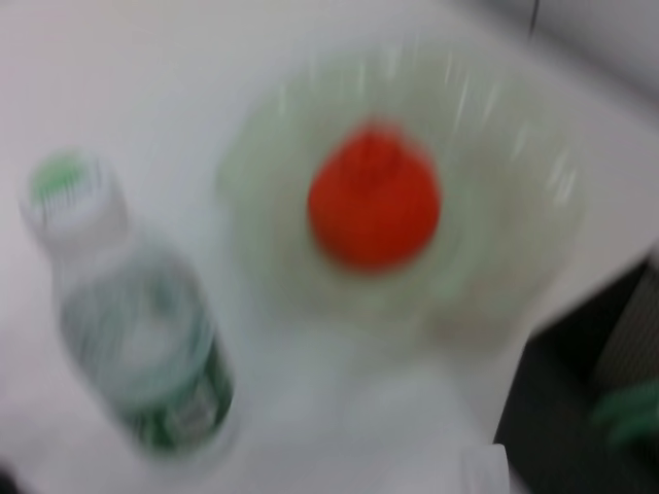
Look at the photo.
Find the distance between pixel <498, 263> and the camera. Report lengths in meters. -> roughly 0.425 meters
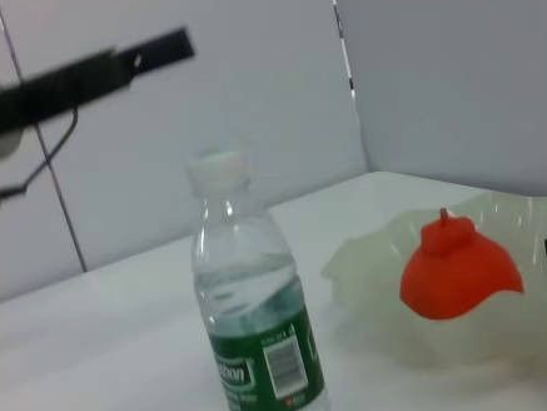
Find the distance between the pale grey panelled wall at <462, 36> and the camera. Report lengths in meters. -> roughly 0.804 meters
